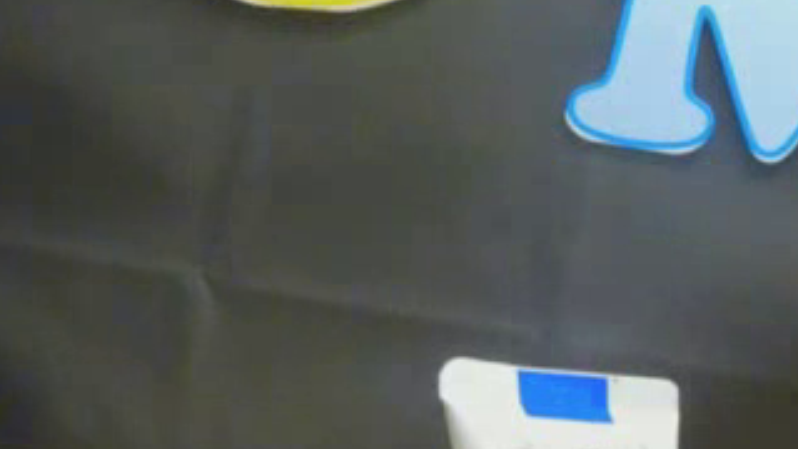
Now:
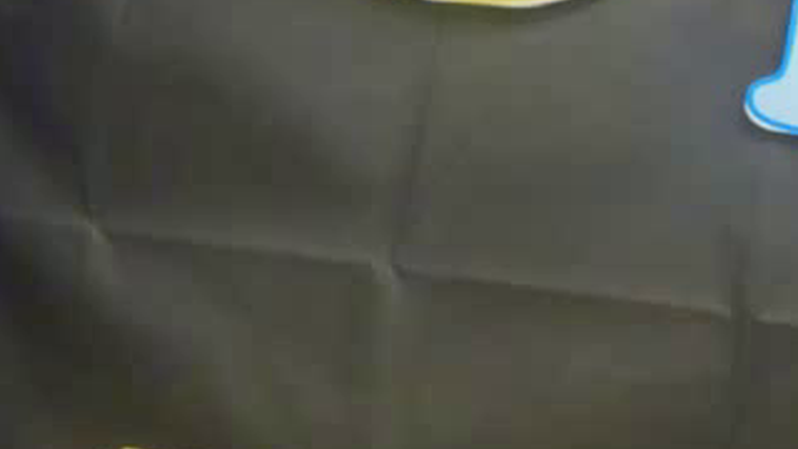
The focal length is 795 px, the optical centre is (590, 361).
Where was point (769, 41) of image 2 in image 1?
[599, 44]
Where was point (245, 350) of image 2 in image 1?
[73, 358]
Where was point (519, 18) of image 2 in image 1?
[345, 23]
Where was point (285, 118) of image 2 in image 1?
[113, 127]
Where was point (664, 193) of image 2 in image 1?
[475, 207]
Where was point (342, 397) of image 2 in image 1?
[160, 409]
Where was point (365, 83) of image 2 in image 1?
[187, 92]
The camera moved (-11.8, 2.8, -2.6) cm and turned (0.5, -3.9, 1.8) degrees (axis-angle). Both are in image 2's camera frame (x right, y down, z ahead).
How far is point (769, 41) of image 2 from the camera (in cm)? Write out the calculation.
Same point in image 1: (599, 44)
Lens distortion: too large to triangulate
Estimated depth ≈ 63.2 cm
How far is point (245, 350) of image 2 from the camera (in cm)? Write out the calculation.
Same point in image 1: (73, 358)
Lens distortion: too large to triangulate
Estimated depth ≈ 68.5 cm
